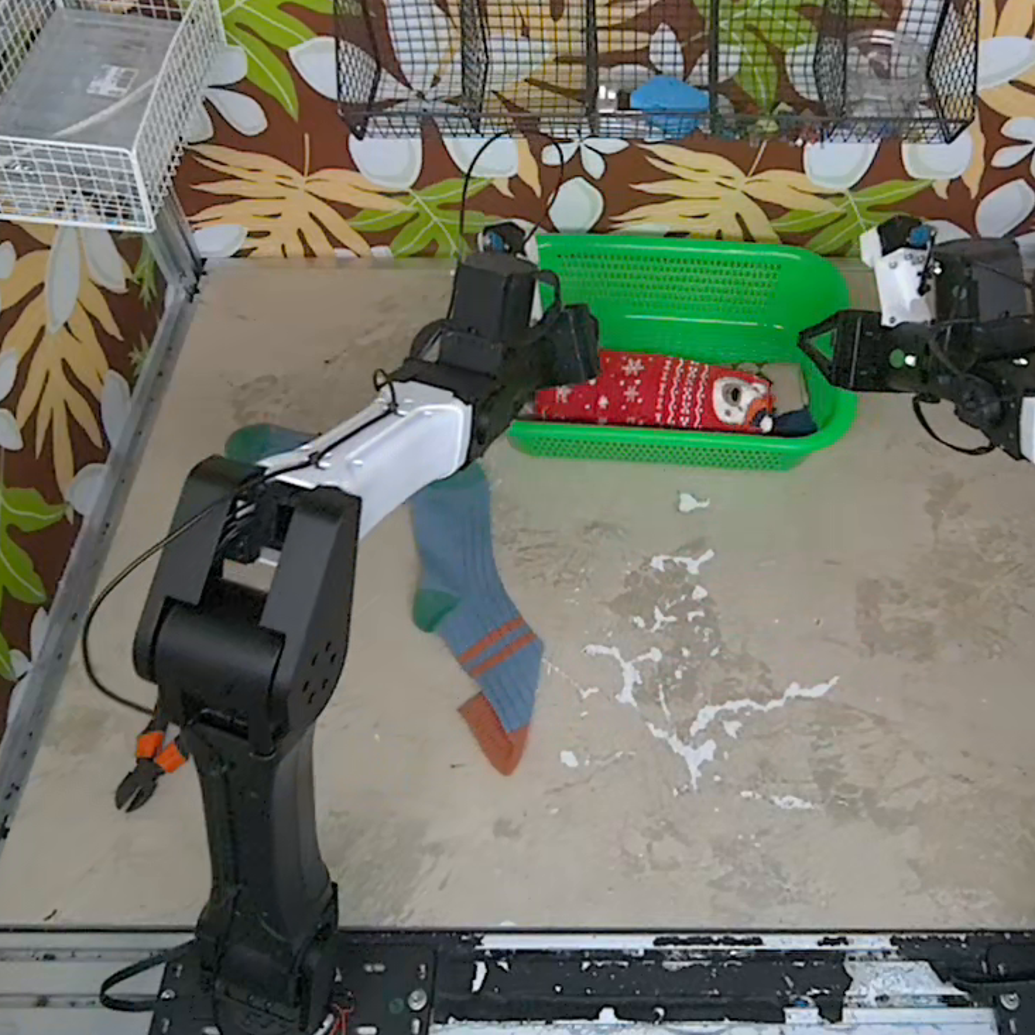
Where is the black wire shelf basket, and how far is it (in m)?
(475, 23), 0.988 m
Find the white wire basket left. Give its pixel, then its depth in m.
(60, 91), 0.862 m
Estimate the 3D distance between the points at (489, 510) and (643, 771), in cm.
29.2
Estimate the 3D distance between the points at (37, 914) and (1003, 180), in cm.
115.7
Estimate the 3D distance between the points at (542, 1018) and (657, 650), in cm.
29.5
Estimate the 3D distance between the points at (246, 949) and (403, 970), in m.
0.167
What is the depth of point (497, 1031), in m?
0.748
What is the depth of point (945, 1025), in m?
0.753
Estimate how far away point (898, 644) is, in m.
0.937
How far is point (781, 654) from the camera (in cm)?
92.0
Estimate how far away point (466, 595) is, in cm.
94.9
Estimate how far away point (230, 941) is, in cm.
64.1
